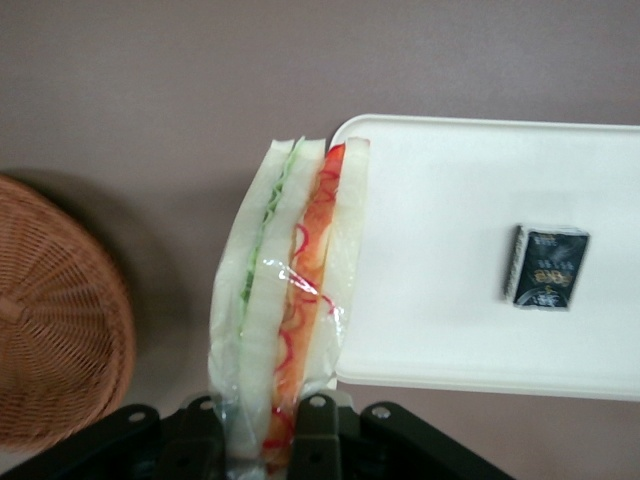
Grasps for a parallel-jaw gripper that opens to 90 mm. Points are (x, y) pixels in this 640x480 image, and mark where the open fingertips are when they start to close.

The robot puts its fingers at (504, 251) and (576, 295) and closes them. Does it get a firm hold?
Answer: Yes

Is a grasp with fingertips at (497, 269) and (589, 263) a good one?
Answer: Yes

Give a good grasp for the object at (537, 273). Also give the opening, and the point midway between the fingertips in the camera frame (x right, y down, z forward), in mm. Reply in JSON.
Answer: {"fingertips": [[500, 262], [586, 270]], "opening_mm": 81, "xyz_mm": [209, 20, 365]}

